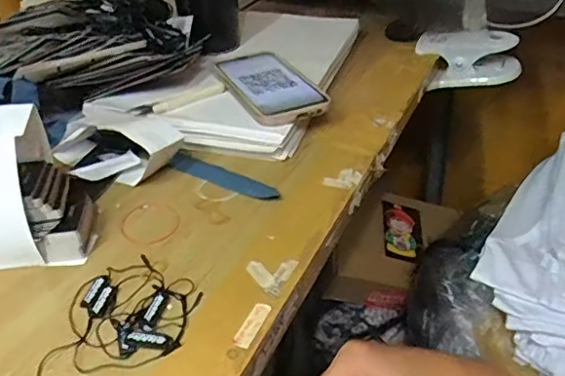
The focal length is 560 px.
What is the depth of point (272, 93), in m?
0.60
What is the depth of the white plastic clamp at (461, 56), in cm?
75.5
